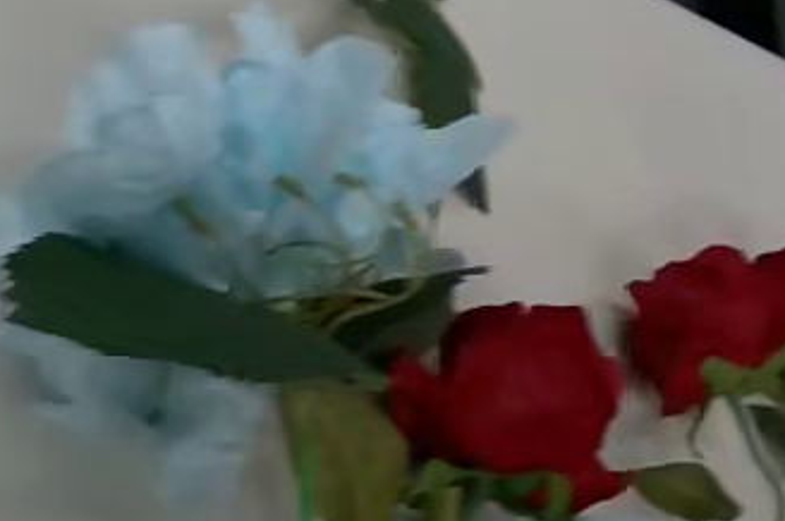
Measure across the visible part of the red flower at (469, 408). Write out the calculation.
Real size ≈ 7.7 cm
Endpoints: (388, 408), (616, 408)
Apparent size = 616 - 388 = 228 px
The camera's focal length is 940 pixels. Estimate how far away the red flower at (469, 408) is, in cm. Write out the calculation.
Depth = focal length · real size / apparent size = 940 · 7.7 / 228 = 31.7 cm
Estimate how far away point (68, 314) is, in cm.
19.8
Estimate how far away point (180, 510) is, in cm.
28.8
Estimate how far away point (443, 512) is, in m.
0.300
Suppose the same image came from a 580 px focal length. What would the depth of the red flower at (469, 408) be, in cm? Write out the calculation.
Depth = focal length · real size / apparent size = 580 · 7.7 / 228 = 19.6 cm
